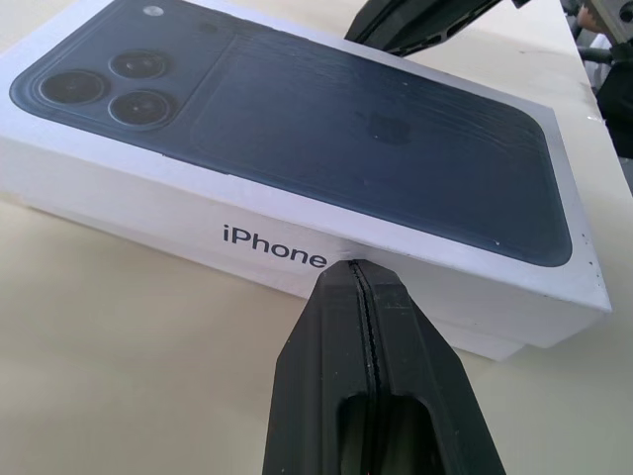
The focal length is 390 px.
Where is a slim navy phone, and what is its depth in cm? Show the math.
Position in the image: (223, 93)
Opposite edges: (59, 45), (557, 190)
Apparent size = √((557 - 59)² + (190 - 45)²) = 519 px
Physical size ≈ 15.9 cm
Distance from the camera = focal length × physical size / apparent size = 390 × 15.9 / 519 = 11.9 cm
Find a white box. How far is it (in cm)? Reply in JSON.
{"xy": [493, 302], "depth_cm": 10.1}
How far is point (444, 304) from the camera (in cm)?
10.6
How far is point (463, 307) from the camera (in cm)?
10.5
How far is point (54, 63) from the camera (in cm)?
10.8
